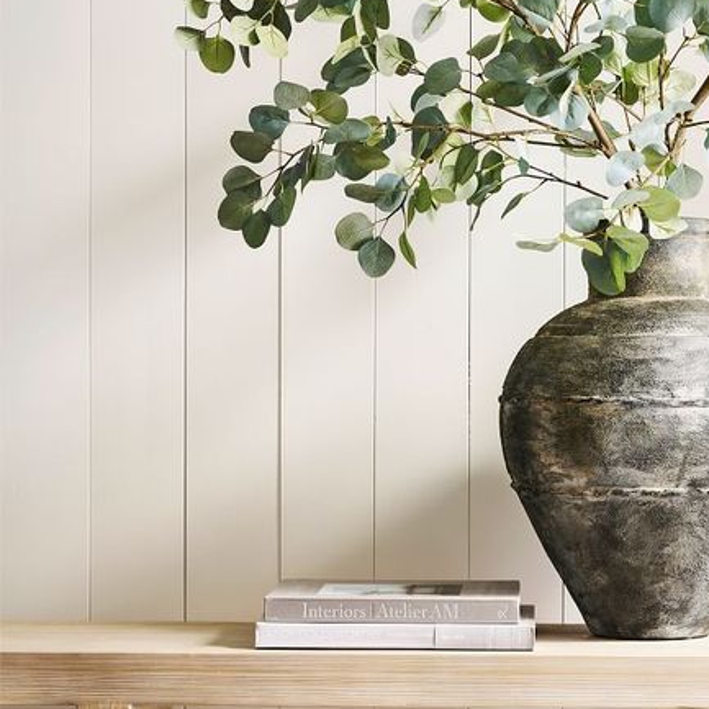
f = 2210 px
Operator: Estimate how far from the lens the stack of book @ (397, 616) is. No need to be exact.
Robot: 2.7 m.
